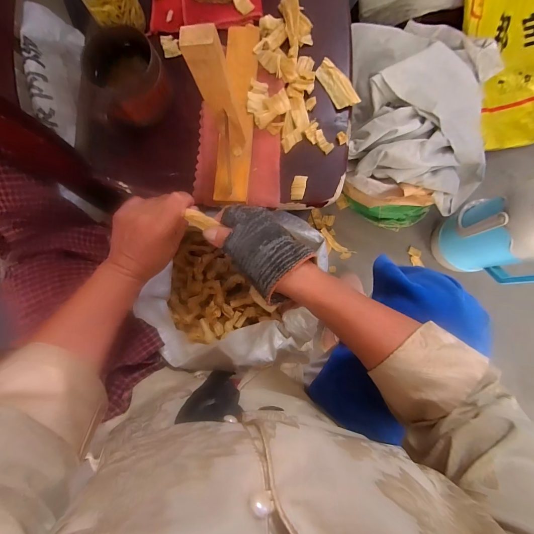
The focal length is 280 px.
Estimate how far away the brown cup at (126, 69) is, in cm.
39.6
